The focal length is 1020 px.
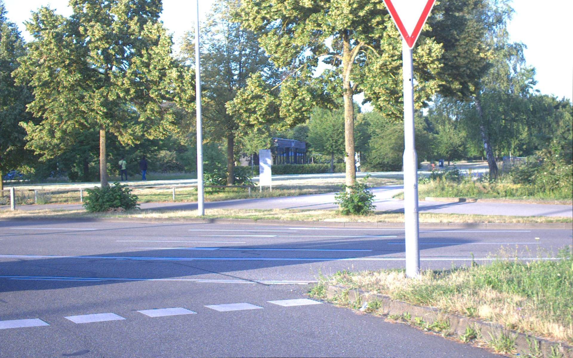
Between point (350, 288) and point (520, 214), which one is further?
point (520, 214)

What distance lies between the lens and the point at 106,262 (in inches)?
683

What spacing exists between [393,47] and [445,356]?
2061cm

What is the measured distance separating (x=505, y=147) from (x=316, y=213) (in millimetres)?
28102

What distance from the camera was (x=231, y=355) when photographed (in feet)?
27.2

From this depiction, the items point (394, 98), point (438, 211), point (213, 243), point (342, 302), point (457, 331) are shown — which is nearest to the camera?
point (457, 331)

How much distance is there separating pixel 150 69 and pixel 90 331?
25993 mm

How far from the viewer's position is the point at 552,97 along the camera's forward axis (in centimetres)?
6011

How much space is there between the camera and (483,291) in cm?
1006

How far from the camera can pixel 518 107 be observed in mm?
58323

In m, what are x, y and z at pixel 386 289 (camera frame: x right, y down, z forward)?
(1.12, 1.24, 11.26)

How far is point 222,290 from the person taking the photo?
1266cm

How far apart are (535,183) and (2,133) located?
2403cm

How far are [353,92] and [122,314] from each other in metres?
21.2

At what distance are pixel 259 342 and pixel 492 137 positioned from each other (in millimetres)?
51180

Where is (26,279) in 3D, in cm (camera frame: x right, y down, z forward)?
(-362, 145, 1434)

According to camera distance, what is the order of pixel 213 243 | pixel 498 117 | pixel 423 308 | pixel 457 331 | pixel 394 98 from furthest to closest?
pixel 498 117 → pixel 394 98 → pixel 213 243 → pixel 423 308 → pixel 457 331

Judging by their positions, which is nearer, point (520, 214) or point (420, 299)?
point (420, 299)

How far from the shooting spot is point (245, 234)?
2531 centimetres

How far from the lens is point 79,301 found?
1192 cm

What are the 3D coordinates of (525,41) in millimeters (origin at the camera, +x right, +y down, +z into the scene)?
(14137, -7794, 60130)

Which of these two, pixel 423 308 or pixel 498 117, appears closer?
pixel 423 308

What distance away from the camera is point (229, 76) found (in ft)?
140
